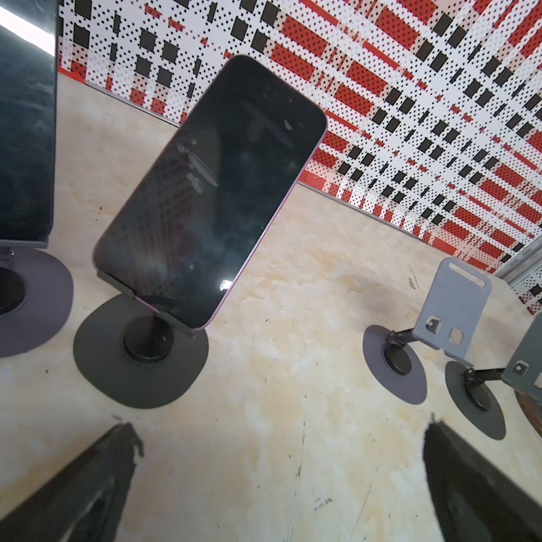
Is the width of the larger phone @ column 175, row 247 over 0.2 m? no
Does the larger phone need moving right or left to be centred horizontally in the frame? right
